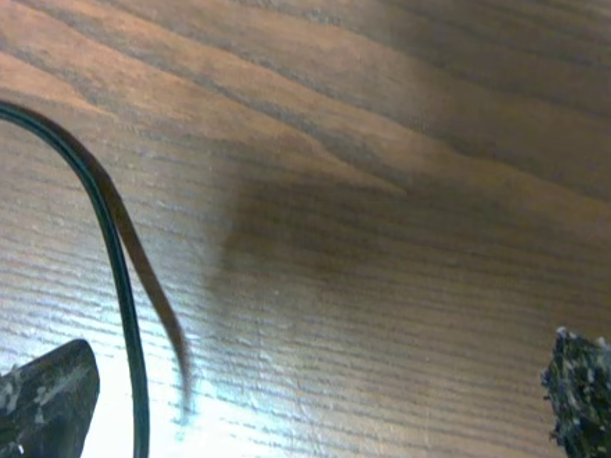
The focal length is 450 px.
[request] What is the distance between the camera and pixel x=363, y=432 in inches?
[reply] 6.0 inches.
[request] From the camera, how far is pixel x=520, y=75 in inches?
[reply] 6.4 inches.
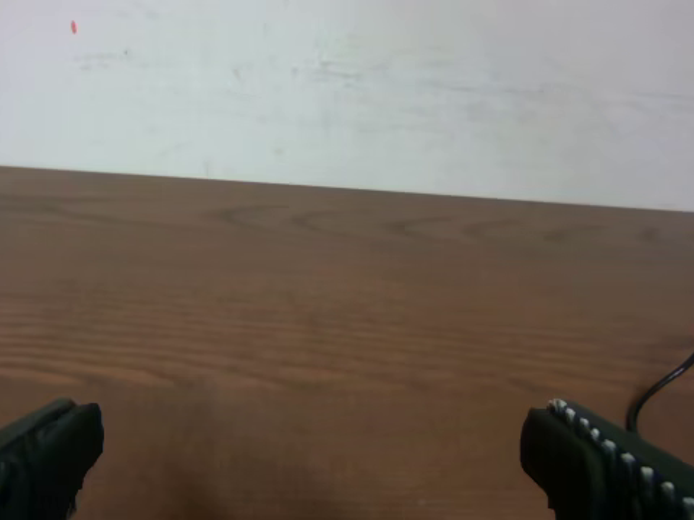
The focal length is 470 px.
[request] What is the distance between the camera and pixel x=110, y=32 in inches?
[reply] 19.3 inches.
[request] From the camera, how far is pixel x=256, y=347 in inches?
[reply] 13.6 inches.
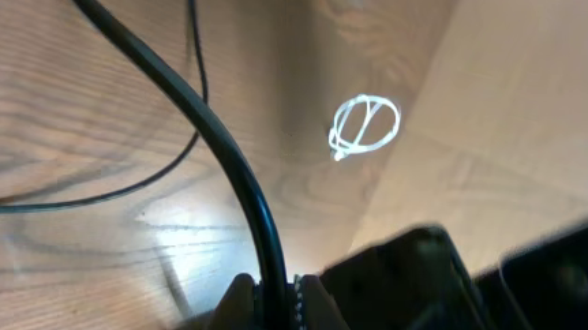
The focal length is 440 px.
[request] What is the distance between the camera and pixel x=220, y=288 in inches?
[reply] 21.5 inches.
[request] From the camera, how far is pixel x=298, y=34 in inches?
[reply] 17.7 inches.
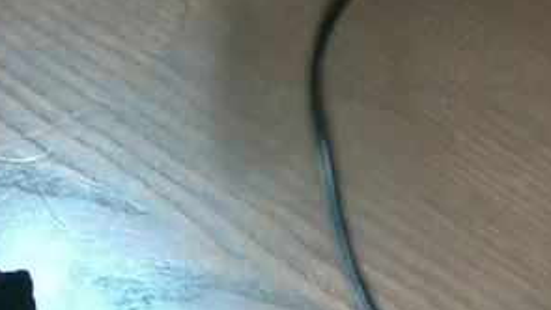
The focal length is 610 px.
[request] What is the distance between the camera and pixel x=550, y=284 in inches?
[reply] 10.5 inches.
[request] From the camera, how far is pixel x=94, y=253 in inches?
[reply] 9.6 inches.
